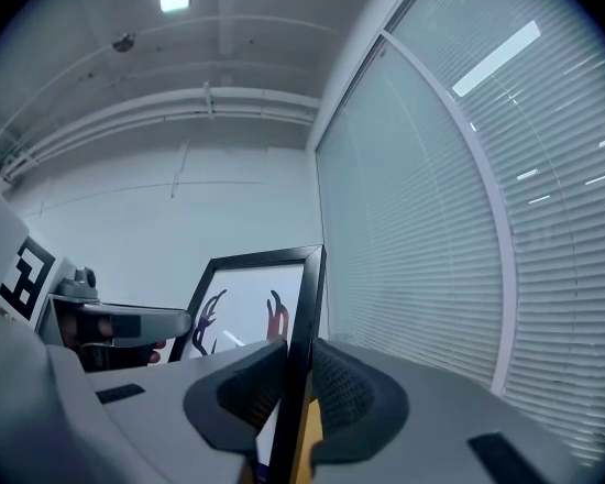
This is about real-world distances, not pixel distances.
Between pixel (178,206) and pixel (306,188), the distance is 1.32 m.
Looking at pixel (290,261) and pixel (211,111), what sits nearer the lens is pixel (290,261).
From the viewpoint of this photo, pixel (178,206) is 1.41 m away.
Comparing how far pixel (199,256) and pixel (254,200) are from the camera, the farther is pixel (254,200).
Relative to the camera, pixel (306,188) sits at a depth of 1.73 m.
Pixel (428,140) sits 0.49 m from the camera.
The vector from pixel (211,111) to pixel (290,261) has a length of 1.89 m.
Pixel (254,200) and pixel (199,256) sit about 0.75 m from each other.
